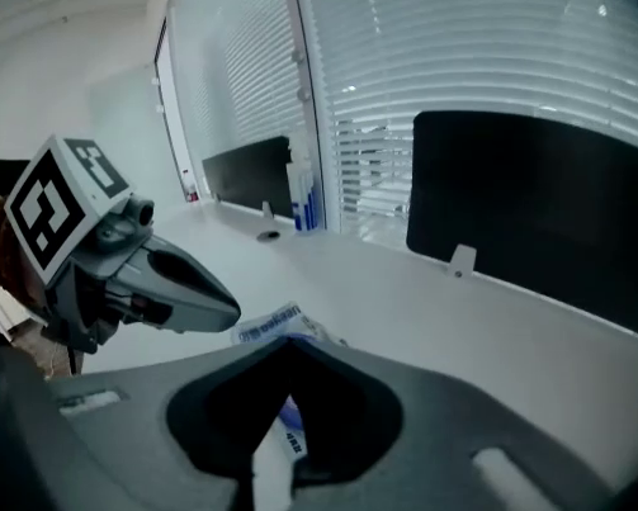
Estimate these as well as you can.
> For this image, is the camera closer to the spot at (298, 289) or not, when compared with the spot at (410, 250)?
Yes
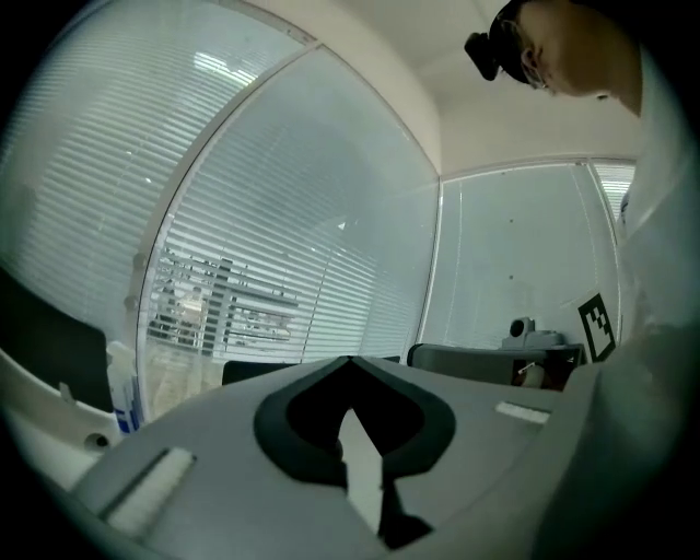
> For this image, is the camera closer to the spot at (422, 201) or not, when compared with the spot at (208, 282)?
No
